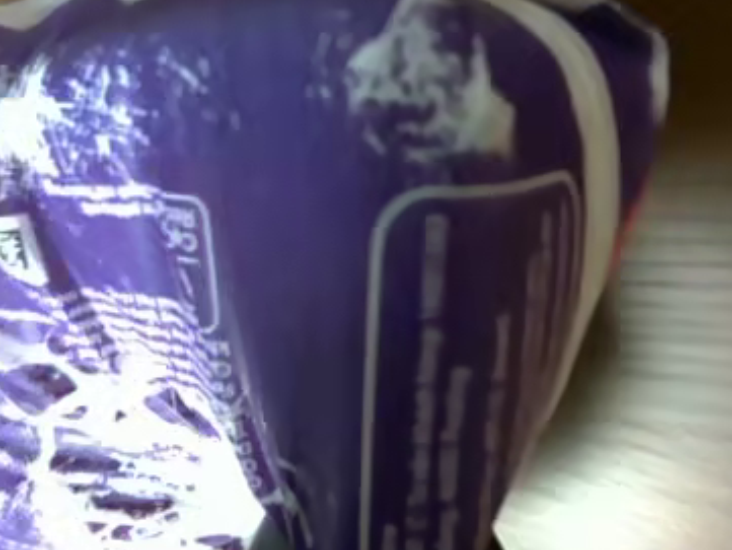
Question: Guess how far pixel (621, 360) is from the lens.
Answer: 4.9 in

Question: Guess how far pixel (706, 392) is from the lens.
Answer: 4.8 in

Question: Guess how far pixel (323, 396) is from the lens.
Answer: 2.4 in

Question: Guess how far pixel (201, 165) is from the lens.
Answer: 2.6 in

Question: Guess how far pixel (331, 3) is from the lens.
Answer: 2.3 in

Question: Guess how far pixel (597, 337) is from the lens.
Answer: 4.9 in

